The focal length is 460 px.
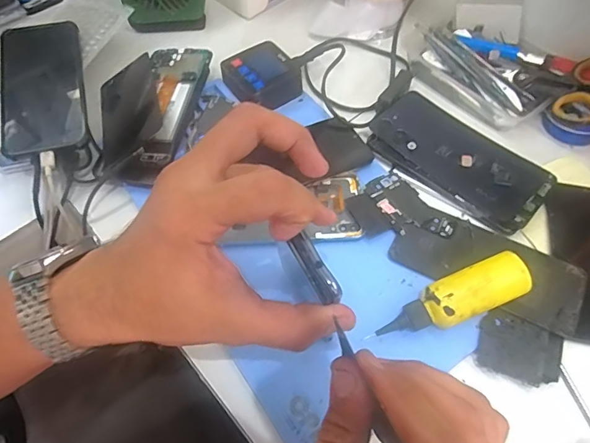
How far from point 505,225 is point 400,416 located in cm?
29.3

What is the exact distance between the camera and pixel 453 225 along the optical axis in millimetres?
420

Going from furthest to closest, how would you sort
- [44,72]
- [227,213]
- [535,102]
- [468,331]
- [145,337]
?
[44,72]
[535,102]
[468,331]
[145,337]
[227,213]

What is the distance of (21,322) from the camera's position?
0.819ft

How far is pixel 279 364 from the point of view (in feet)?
1.171

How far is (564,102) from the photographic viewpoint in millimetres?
457

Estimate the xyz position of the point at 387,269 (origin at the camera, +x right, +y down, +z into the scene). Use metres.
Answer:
(0.080, 0.042, 0.399)

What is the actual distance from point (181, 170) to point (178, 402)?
37.3 centimetres

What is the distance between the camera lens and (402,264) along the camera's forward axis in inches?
15.77

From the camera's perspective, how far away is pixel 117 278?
22.5 cm

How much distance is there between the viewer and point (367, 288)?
39.0 cm

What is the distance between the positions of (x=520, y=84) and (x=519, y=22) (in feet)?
0.260

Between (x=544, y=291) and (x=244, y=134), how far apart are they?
301 millimetres

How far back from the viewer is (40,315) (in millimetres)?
246

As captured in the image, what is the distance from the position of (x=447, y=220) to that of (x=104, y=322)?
12.09 inches

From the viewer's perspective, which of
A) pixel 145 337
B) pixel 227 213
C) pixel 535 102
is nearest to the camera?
pixel 227 213

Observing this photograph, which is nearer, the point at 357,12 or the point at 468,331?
the point at 468,331

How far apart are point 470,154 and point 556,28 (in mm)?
189

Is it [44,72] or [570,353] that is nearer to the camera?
[570,353]

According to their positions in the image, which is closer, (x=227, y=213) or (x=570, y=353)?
(x=227, y=213)

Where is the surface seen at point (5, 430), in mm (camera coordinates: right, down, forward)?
(-291, 211, 462)

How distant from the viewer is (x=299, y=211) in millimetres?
211

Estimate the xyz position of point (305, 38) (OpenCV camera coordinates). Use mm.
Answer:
(13, -231, 578)
